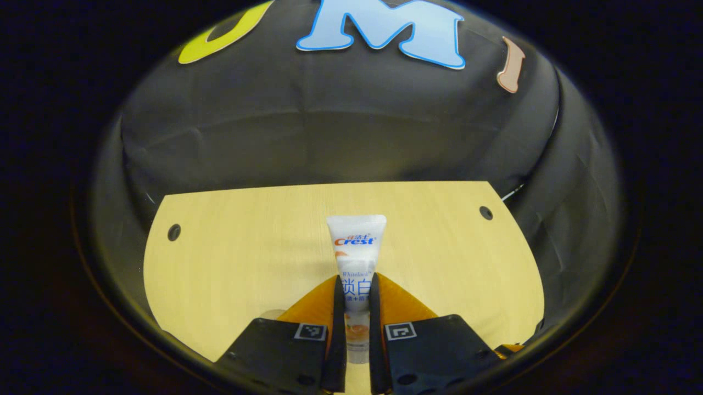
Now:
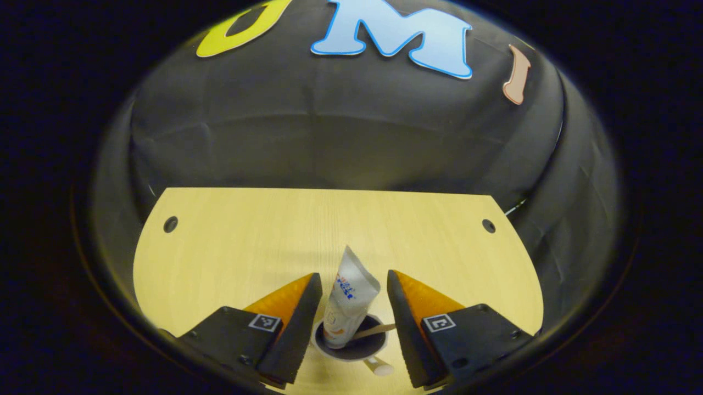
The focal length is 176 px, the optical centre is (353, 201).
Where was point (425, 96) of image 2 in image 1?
[417, 87]
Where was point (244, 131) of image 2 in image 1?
[236, 133]
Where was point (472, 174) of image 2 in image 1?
[467, 162]
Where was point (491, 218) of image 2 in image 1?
[488, 204]
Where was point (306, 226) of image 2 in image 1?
[307, 222]
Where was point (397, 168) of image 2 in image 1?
[392, 159]
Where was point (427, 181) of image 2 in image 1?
[422, 170]
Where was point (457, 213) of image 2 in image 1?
[453, 201]
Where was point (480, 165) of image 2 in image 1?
[476, 153]
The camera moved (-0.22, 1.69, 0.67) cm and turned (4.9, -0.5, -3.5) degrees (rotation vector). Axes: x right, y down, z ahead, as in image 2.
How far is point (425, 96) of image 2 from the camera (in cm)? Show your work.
In image 1: (417, 87)
Lens distortion: too large to triangulate
Depth ≈ 30.5 cm
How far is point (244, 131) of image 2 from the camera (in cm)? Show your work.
In image 1: (236, 133)
Lens distortion: too large to triangulate
Depth ≈ 31.2 cm
